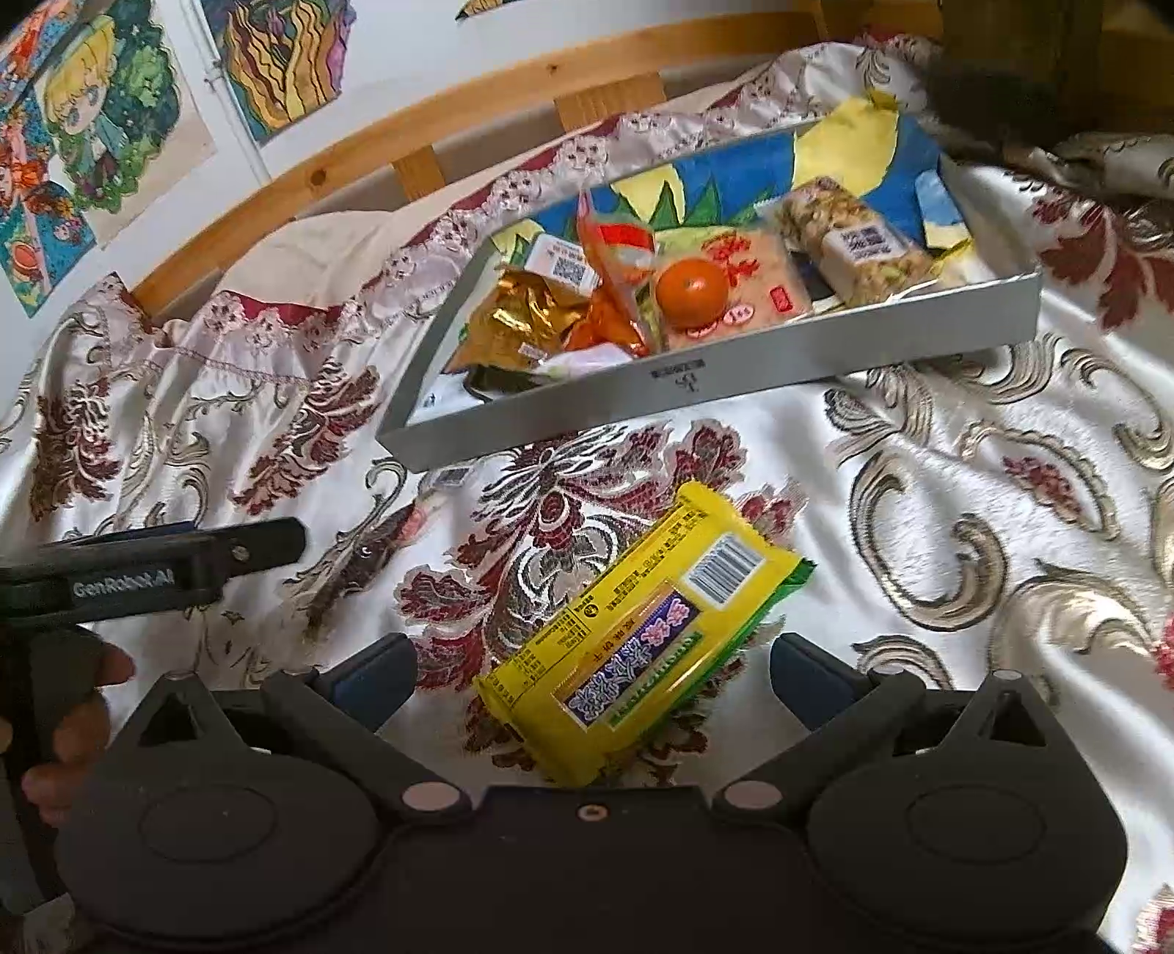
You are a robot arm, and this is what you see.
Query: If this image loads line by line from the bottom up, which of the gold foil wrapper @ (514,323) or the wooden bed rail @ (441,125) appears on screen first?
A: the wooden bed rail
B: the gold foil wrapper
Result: B
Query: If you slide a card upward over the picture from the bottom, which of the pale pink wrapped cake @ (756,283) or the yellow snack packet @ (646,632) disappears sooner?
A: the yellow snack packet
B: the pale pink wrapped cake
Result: A
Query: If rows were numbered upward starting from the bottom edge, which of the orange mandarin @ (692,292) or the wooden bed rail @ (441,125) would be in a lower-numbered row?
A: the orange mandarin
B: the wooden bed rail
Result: A
